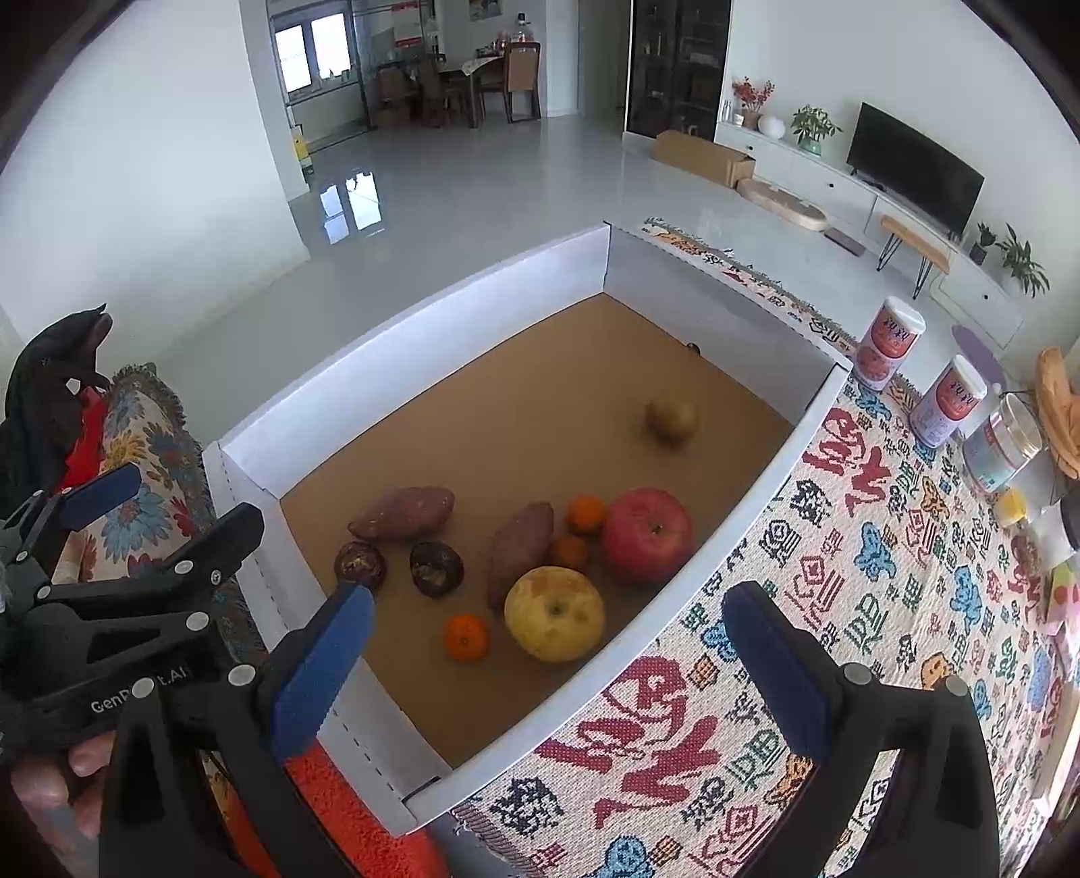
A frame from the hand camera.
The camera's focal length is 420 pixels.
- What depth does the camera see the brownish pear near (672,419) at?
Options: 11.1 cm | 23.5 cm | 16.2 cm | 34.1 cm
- 34.1 cm
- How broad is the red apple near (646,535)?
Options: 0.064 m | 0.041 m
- 0.064 m
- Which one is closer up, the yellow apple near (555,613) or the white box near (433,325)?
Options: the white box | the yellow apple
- the yellow apple
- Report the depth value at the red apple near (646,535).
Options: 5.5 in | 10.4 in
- 10.4 in
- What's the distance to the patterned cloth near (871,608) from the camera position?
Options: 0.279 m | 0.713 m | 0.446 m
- 0.279 m
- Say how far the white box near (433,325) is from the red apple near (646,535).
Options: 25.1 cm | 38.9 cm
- 25.1 cm
